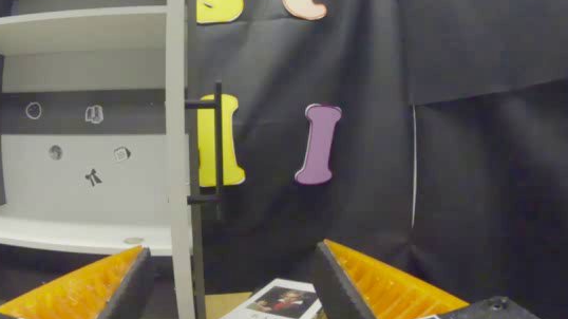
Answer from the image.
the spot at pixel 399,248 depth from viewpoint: 1167 millimeters
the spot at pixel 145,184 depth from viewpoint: 718 millimeters
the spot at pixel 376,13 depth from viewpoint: 1084 millimeters
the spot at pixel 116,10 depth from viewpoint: 455 millimeters
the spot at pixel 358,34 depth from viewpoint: 1081 millimeters
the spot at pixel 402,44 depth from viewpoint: 1084 millimeters
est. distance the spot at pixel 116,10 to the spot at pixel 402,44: 959 millimeters
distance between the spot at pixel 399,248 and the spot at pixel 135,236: 943 millimeters
